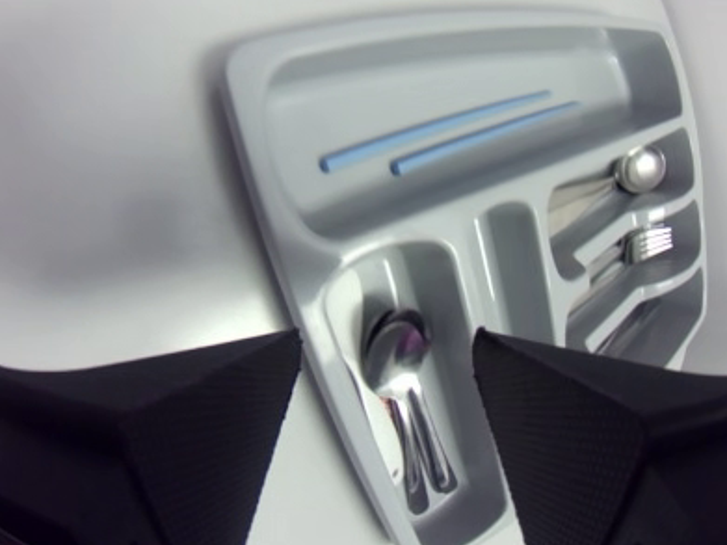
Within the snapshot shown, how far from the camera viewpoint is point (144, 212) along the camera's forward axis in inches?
5.97

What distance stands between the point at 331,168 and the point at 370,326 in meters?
0.073

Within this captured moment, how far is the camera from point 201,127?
158mm

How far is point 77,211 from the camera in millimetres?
138

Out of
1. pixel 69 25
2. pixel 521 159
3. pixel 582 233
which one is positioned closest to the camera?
pixel 69 25

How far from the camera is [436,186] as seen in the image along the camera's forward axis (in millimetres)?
199

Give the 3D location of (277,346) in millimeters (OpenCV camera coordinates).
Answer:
(-21, 18, 101)

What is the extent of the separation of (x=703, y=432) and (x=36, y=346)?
0.659 feet

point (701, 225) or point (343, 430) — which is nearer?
point (343, 430)

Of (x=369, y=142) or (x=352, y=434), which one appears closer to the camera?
(x=352, y=434)

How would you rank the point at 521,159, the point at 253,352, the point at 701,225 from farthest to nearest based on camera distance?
the point at 701,225, the point at 521,159, the point at 253,352

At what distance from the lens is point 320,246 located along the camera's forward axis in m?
0.154

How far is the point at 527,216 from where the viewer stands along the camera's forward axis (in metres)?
0.193

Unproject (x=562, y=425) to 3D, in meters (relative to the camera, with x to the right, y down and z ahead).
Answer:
(0.034, 0.027, 0.064)

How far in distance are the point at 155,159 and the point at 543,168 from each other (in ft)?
0.584

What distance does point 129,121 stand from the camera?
0.144 meters

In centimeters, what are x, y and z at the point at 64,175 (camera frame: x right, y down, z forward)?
(-12.0, -3.4, 13.4)

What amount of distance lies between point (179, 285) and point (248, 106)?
0.076 m

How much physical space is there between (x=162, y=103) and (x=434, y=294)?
0.146 metres

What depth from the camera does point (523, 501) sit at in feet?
0.268

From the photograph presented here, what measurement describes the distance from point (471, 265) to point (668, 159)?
26.6cm

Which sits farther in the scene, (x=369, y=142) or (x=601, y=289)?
(x=601, y=289)

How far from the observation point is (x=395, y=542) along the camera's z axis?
0.195m
